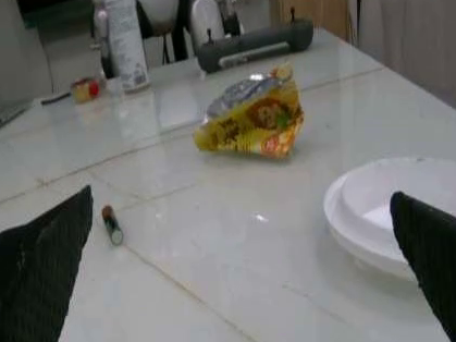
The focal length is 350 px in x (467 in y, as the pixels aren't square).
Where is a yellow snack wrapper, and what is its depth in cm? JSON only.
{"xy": [257, 117], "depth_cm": 34.0}
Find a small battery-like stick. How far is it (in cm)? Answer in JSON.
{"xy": [114, 231], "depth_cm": 26.8}
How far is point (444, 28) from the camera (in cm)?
123.2
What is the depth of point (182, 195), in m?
0.312
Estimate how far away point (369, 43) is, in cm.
182.6
